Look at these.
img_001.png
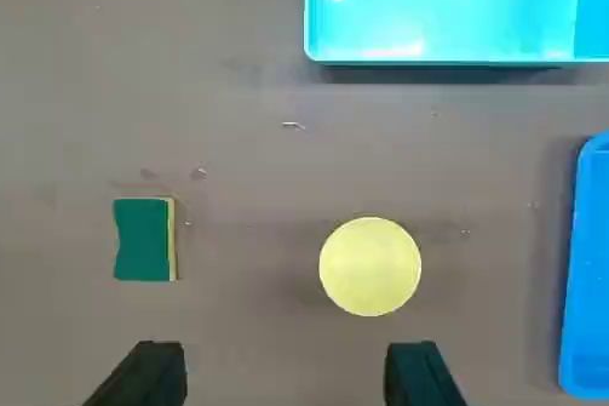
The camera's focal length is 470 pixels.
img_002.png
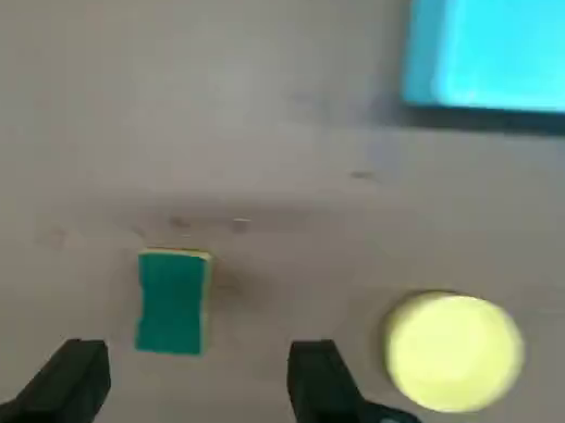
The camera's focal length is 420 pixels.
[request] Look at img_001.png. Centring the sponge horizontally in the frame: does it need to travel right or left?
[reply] right
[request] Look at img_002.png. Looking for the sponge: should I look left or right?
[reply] left
